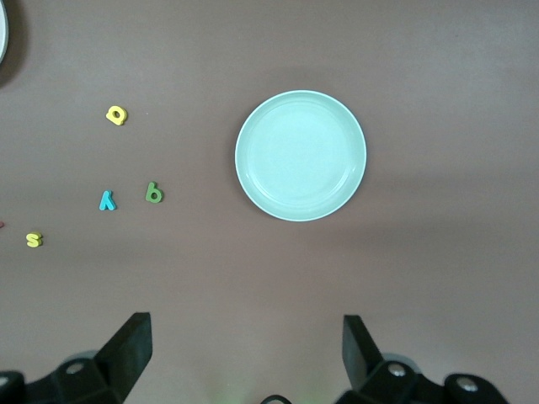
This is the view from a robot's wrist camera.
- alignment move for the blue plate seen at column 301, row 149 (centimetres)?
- 6.1cm right; 10.3cm up
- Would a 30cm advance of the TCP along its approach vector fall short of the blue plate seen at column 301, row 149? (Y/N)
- Y
